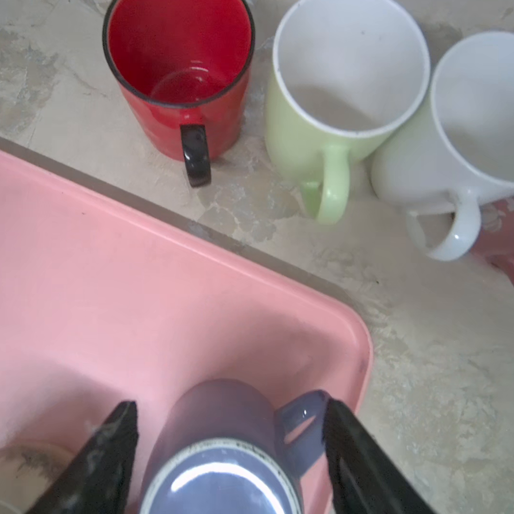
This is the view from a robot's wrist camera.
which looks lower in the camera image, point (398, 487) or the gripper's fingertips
Point (398, 487).
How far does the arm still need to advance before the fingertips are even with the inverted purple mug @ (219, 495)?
Approx. 0.021m.
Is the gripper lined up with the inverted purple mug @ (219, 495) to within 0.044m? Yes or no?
No.
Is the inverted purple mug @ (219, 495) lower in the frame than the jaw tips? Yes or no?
Yes.
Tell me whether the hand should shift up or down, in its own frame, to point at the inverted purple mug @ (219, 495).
Down.
